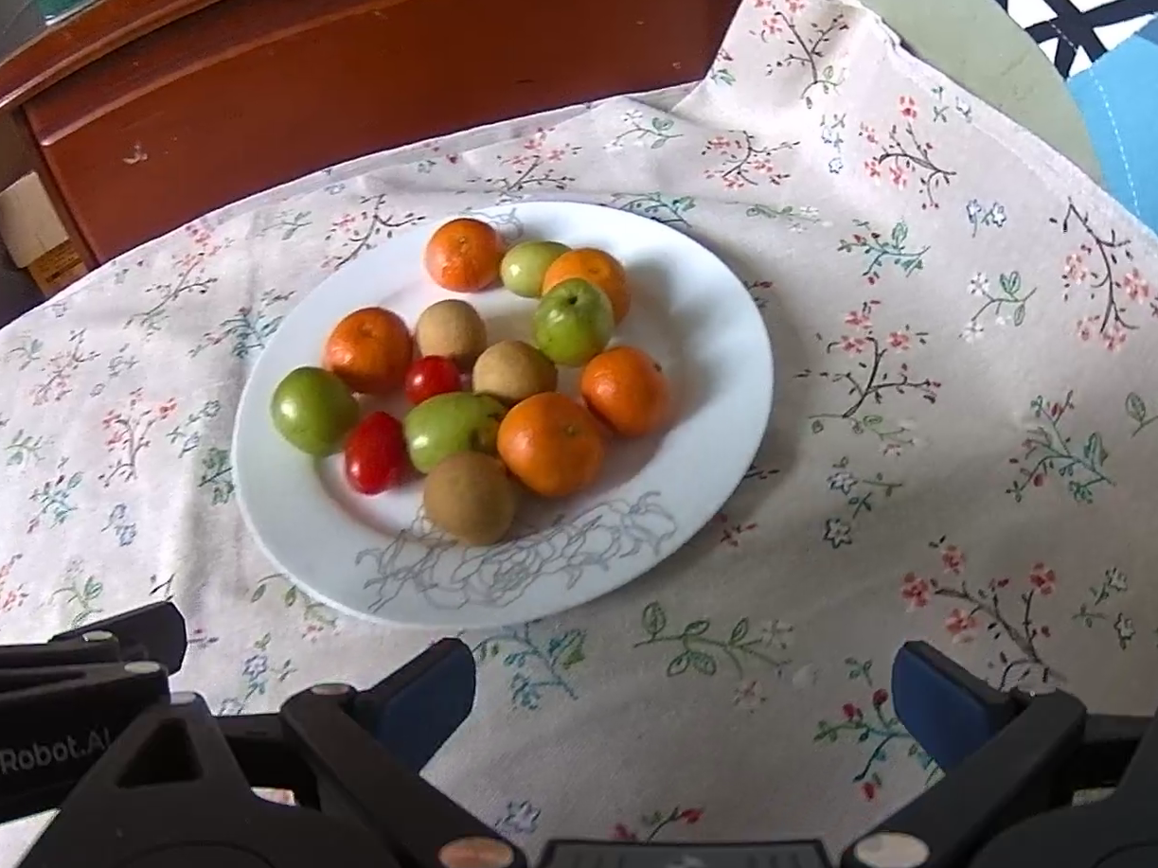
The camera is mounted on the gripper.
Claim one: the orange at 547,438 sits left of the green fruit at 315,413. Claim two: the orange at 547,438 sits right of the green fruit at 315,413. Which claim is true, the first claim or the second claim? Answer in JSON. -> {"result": "the second claim"}
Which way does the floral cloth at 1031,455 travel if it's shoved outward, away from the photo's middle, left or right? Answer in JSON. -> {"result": "right"}
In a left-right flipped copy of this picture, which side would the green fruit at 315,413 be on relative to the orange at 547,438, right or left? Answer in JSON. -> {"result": "right"}
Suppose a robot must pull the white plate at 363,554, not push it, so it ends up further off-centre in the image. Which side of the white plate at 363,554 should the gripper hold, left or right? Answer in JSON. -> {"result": "left"}
